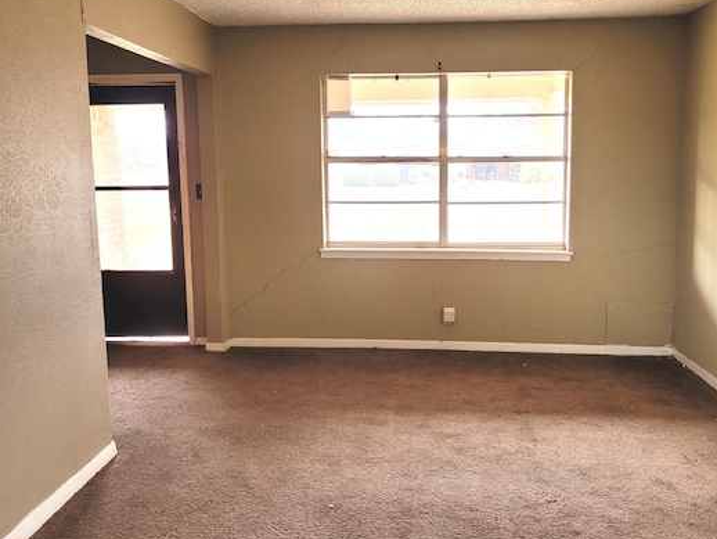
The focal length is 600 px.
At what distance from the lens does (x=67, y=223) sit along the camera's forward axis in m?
2.52

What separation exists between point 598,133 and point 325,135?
196cm

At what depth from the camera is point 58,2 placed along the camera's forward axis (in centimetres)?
243

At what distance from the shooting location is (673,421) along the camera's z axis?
324cm

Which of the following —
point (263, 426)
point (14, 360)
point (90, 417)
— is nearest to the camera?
point (14, 360)

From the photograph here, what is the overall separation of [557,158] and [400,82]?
127 centimetres

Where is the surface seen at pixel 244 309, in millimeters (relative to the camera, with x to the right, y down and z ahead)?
(-887, 310, 4667)

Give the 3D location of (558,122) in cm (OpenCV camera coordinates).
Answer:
(145, -106, 427)

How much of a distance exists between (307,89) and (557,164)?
1904 millimetres

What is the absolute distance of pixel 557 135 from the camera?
4.29m

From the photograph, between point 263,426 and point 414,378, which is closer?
point 263,426

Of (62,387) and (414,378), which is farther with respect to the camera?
(414,378)

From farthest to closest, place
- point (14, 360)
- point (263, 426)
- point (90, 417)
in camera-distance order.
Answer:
1. point (263, 426)
2. point (90, 417)
3. point (14, 360)

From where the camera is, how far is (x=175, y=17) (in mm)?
3572

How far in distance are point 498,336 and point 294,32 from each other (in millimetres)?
2698

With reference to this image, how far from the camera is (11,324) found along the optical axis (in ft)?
7.25

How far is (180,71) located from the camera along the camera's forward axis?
4.42 meters

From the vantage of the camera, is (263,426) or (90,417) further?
(263,426)

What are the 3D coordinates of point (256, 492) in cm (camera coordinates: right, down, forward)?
(-43, 95, 259)

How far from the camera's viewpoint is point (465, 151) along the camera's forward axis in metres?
4.37

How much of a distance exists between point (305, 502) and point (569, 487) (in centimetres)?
113

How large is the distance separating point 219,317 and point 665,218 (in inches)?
131

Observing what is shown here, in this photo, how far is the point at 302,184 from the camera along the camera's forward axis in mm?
4457
